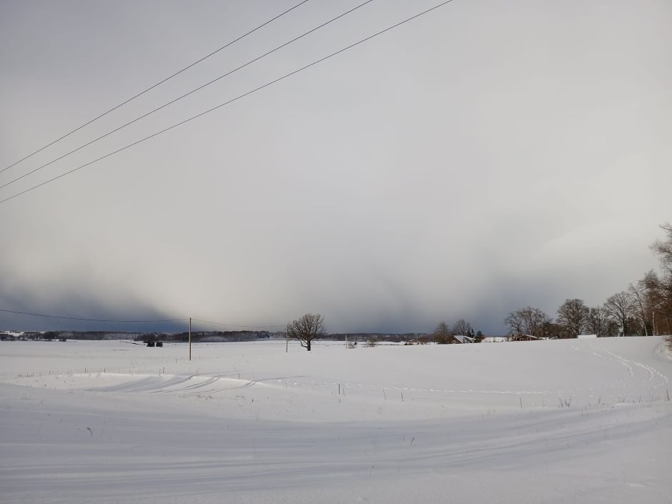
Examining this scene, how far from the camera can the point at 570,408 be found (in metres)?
15.3

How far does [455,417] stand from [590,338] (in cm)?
6256

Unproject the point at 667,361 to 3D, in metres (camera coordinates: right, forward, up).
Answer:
(37.21, 45.25, -12.28)

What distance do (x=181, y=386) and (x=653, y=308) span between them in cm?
5008

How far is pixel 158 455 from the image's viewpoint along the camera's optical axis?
767 cm

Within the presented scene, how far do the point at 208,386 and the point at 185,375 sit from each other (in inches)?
269

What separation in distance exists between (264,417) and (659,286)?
4913 centimetres

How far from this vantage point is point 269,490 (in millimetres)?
5672

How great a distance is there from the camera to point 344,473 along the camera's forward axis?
262 inches

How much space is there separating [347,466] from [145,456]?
148 inches

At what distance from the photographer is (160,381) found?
3216cm

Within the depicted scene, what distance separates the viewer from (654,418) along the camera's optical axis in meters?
10.6

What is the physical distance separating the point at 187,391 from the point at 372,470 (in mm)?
23255

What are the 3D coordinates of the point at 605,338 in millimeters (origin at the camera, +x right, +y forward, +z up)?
(41708, 62281, -13369)

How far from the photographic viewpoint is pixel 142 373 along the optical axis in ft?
127

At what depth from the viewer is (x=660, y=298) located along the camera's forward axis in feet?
145

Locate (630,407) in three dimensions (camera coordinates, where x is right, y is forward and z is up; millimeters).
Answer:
(9895, 13555, -5242)

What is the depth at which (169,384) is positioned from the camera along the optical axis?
3039cm
